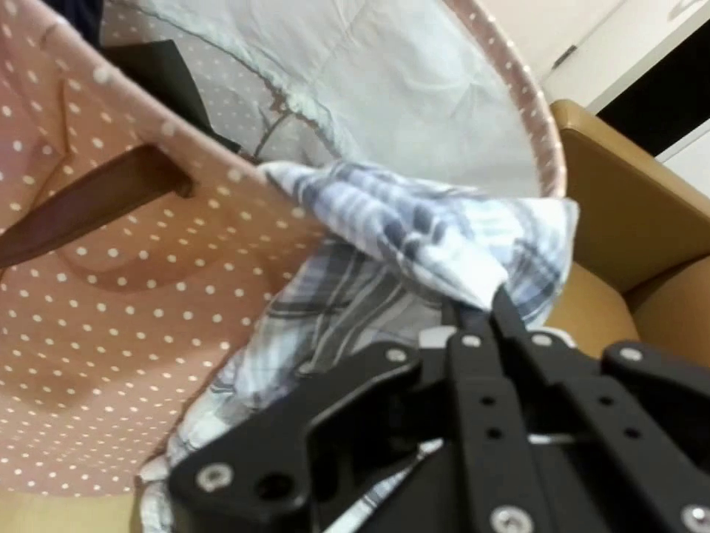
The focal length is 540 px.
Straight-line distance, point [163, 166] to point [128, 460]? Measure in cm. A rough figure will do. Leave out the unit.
32
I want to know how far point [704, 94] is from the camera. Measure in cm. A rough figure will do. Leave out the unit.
157
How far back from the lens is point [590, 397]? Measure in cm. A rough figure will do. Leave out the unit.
10
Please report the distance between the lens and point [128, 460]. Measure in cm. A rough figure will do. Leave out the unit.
43
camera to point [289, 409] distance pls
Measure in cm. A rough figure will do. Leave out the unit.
10
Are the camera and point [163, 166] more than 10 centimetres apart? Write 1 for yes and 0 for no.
1
